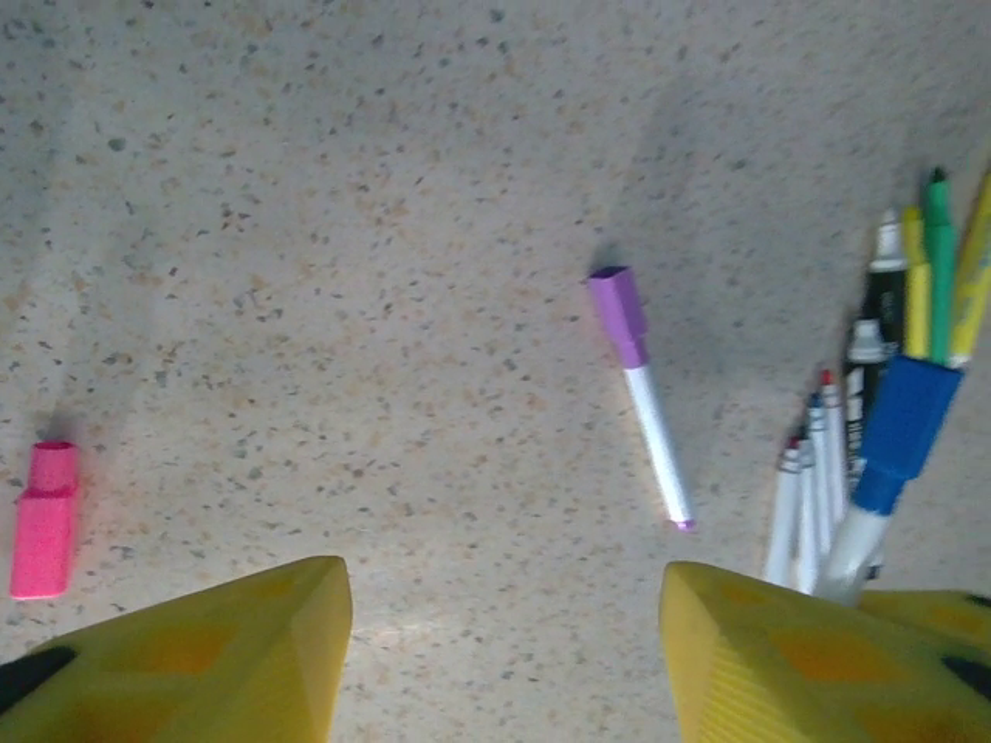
With a horizontal ruler's zero at the left edge of the photo, which has the smaller reading, the pink pen cap at (47, 506) or the purple cap at (613, 290)? the pink pen cap
Does the pink pen cap at (47, 506) come before or after the image centre in a right-to-left scan? after
